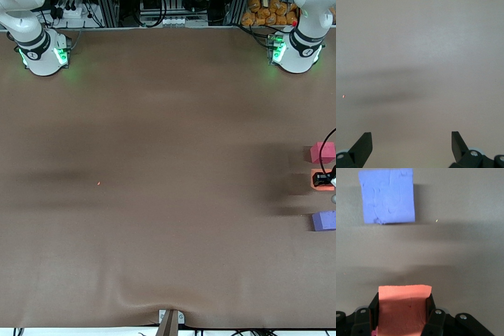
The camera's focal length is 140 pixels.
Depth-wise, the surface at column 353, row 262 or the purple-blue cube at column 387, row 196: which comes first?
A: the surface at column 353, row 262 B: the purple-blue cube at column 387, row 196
B
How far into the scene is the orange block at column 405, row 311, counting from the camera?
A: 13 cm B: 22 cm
A
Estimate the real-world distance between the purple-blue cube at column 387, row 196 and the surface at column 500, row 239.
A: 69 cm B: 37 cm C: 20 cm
C
